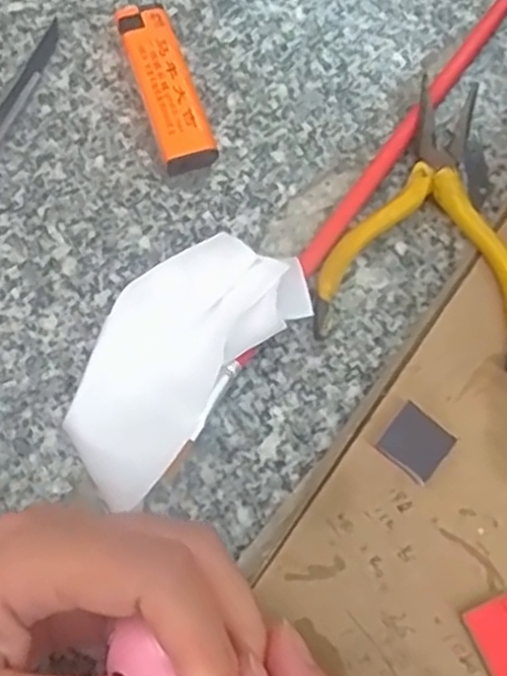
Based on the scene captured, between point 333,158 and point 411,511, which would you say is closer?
point 411,511

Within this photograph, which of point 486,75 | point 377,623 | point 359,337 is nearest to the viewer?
point 377,623

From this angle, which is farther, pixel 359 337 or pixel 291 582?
pixel 359 337

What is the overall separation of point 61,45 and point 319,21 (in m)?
0.118

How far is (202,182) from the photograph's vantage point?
308 mm

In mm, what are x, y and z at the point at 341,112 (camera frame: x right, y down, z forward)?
(39, -99, 324)

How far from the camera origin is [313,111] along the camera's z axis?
32.4 centimetres

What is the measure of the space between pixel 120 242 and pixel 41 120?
0.068 metres

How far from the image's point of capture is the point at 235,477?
0.277 meters

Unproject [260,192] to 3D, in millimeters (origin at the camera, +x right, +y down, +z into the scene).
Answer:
(3, -61, 310)

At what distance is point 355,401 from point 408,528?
0.048m

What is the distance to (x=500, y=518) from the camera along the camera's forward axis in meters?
0.273

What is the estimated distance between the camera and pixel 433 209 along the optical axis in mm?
313

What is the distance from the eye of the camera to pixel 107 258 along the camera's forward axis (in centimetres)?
29.6

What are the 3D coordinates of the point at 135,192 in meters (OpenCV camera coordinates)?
(-0.049, -0.061, 0.305)

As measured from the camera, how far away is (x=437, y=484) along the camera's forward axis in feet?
0.897

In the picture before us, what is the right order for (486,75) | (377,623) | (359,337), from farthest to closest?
(486,75), (359,337), (377,623)

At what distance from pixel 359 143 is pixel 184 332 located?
119 millimetres

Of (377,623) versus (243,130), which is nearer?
(377,623)

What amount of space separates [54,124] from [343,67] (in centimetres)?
13.1

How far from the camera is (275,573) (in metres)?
0.260

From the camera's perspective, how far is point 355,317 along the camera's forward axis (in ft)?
0.976

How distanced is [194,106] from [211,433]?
135mm
